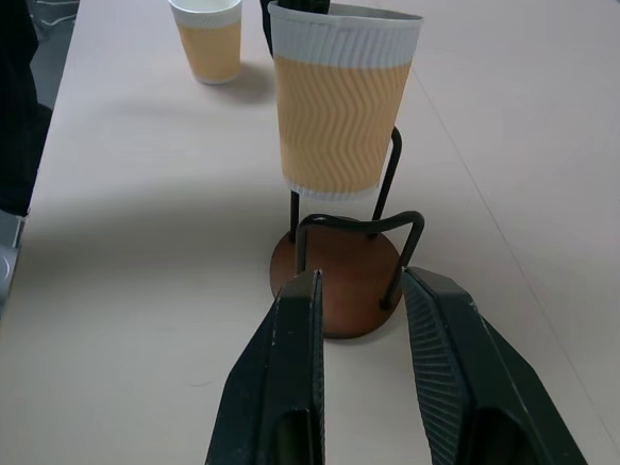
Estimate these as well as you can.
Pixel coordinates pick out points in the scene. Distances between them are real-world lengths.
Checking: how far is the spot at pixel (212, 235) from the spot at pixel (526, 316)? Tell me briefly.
Close to 0.260 metres.
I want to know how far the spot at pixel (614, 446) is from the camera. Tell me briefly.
It's 0.276 metres away.
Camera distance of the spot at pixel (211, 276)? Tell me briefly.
0.328 metres, roughly.
